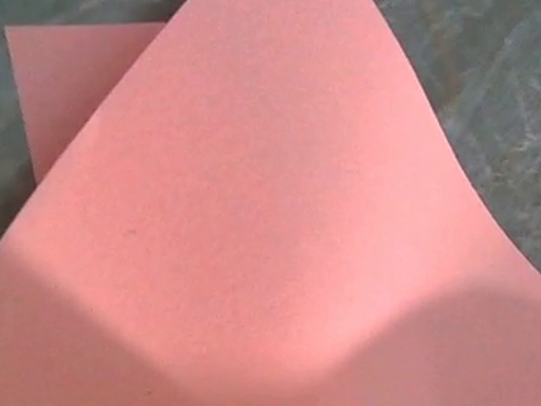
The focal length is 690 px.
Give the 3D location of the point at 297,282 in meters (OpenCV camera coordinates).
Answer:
(0.004, 0.010, 0.090)

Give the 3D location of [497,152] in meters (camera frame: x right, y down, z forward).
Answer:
(0.040, -0.009, 0.119)

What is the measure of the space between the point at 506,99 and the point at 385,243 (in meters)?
0.041

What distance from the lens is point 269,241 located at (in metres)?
0.089

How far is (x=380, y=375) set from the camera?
0.097m

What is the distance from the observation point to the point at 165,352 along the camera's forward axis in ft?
0.260

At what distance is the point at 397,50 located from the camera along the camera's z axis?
0.341 ft

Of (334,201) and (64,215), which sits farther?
(334,201)

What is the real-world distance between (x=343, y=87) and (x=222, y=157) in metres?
0.022

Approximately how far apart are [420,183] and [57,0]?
0.183 ft

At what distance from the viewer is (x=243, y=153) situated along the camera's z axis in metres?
0.087

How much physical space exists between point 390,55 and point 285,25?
1.9 cm

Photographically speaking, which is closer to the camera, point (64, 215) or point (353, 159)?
point (64, 215)

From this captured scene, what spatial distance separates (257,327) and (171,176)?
2.1 centimetres

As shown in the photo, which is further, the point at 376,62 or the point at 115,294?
the point at 376,62

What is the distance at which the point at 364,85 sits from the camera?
0.100 meters

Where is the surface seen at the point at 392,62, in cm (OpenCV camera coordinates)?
(1.8, -2.0, 10.3)

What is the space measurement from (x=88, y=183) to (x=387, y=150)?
0.045 m

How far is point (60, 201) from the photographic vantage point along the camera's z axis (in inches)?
2.94

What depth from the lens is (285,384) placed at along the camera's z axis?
8.8 centimetres

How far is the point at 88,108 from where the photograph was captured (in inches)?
3.12
